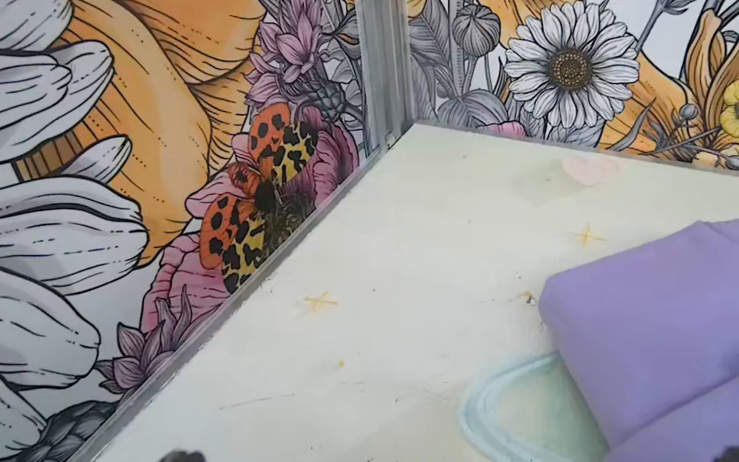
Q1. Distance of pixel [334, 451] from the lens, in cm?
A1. 28.0 cm or so.

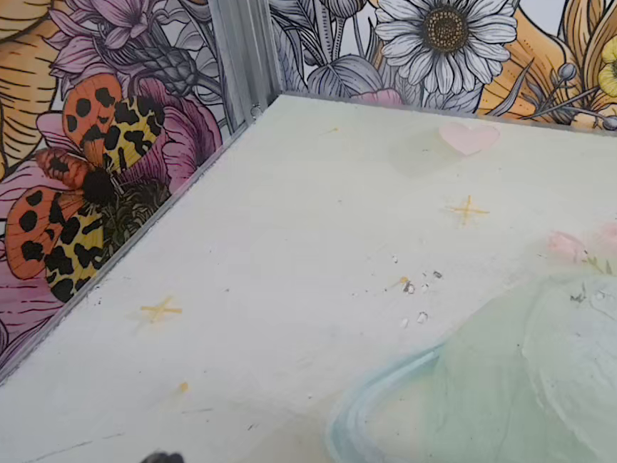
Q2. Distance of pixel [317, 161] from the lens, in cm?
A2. 38.5 cm or so.

